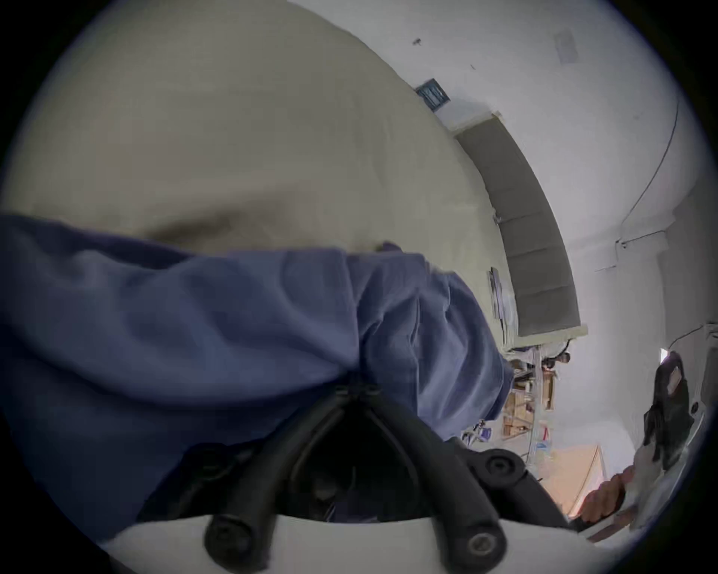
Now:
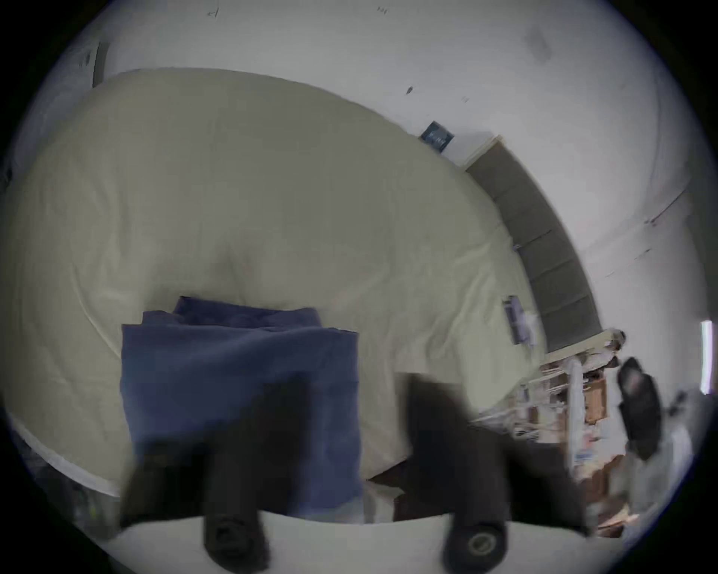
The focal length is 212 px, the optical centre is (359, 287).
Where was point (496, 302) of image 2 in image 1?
[481, 270]
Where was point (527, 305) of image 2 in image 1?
[504, 281]
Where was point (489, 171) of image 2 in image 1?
[479, 142]
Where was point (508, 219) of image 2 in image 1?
[492, 192]
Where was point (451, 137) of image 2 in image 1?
[447, 99]
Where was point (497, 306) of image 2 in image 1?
[483, 274]
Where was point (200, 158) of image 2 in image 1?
out of view
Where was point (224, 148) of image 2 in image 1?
out of view
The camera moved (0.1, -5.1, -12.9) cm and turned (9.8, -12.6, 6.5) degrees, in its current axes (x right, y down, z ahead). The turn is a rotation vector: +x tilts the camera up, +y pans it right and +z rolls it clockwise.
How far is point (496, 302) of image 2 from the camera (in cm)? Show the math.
Match in image 1: (481, 270)
Lens distortion: too large to triangulate
Estimated depth: about 50.8 cm
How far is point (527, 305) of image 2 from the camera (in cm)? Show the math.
Match in image 1: (504, 281)
Lens distortion: too large to triangulate
Estimated depth: about 64.2 cm
